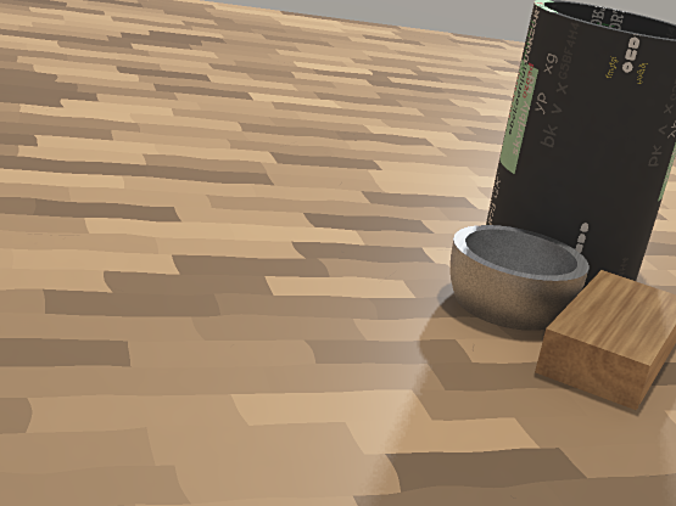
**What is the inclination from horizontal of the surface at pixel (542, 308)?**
About 78 deg

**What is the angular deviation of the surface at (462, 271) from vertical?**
About 5 deg

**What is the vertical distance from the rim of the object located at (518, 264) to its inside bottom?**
About 20mm

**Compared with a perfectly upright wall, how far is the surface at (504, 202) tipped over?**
About 1 deg

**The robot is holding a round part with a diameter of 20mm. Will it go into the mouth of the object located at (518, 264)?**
Yes

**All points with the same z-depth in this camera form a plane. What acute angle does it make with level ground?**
About 68 deg

